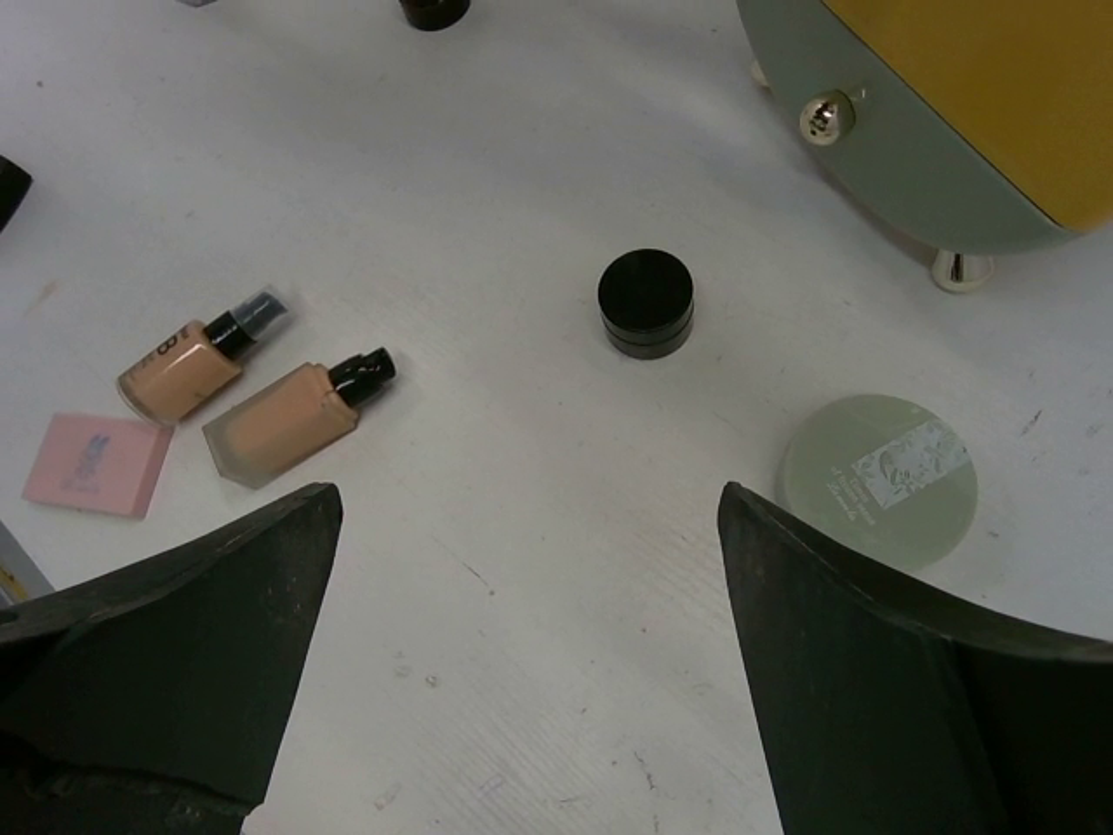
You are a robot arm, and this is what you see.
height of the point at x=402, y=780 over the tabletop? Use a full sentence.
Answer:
Measured up from the tabletop, the point at x=402, y=780 is at 0.0 centimetres.
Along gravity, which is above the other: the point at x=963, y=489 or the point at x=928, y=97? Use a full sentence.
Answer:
The one that's higher is the point at x=928, y=97.
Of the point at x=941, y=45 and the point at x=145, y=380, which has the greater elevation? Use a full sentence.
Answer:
Of the point at x=941, y=45 and the point at x=145, y=380, the point at x=941, y=45 is higher.
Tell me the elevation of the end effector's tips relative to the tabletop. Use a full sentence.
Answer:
The fingertips are 17.5 centimetres off the tabletop.
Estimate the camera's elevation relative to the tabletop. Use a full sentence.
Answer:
The lens's height over the tabletop is 31.9 centimetres.
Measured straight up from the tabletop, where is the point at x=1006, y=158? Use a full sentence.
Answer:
Measured up from the tabletop, the point at x=1006, y=158 is at 10.2 centimetres.
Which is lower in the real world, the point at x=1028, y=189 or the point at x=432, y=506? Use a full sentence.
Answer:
Of the point at x=1028, y=189 and the point at x=432, y=506, the point at x=432, y=506 is lower.
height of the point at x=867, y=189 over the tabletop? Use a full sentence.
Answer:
The point at x=867, y=189 is 3.9 centimetres above the tabletop.
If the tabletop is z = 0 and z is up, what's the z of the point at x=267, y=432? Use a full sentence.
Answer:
Measured up from the tabletop, the point at x=267, y=432 is at 2.9 centimetres.
